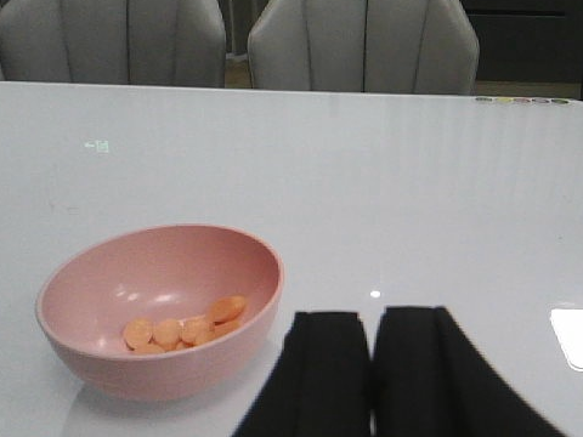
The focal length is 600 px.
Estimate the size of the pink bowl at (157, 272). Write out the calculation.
Real size ≈ 12.4 cm
Opposite edges: (37, 312), (275, 312)
Size in the image = 275 - 37 = 238 px
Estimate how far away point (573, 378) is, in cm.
37.4
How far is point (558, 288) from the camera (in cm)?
46.2
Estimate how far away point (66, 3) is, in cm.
130.6
